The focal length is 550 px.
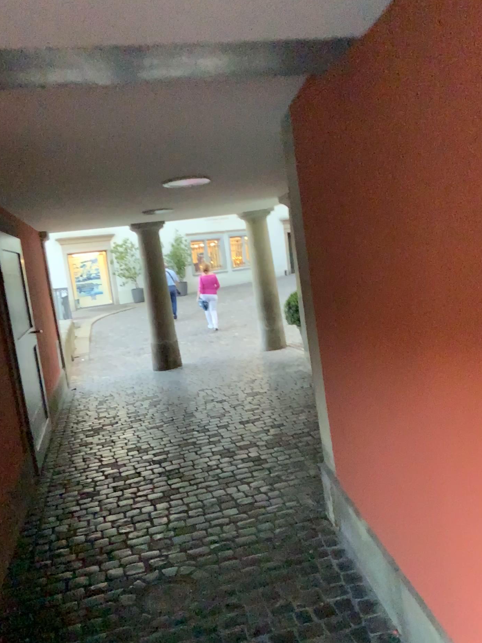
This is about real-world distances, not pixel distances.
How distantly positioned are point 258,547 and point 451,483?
59.1 inches

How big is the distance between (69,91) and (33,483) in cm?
290

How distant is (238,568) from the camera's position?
2510 mm

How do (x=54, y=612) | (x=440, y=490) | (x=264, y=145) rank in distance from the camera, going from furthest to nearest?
(x=264, y=145), (x=54, y=612), (x=440, y=490)

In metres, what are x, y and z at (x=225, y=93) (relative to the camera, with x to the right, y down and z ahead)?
(-0.06, -0.89, 2.15)

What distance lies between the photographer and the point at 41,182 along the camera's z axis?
3.66m

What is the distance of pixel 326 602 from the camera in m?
2.20

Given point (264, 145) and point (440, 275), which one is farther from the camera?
point (264, 145)

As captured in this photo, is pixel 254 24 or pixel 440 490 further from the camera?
pixel 440 490

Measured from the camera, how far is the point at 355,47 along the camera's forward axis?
1.58 meters

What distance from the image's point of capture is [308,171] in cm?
228

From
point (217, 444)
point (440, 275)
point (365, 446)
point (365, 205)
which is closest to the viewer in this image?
point (440, 275)

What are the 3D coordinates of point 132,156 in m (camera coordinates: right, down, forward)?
(-0.63, -0.95, 3.15)

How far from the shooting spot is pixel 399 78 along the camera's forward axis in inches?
52.8

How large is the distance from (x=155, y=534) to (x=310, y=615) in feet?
3.55

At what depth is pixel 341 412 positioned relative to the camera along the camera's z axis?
236cm

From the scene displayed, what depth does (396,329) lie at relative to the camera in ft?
5.27

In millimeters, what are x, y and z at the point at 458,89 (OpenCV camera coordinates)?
(432, -462, 1088)

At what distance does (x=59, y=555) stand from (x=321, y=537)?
1.35m

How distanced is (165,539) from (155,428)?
2133 mm

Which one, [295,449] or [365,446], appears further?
[295,449]

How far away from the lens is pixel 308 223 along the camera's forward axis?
2.42 metres

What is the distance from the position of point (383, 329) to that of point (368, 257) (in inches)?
9.4
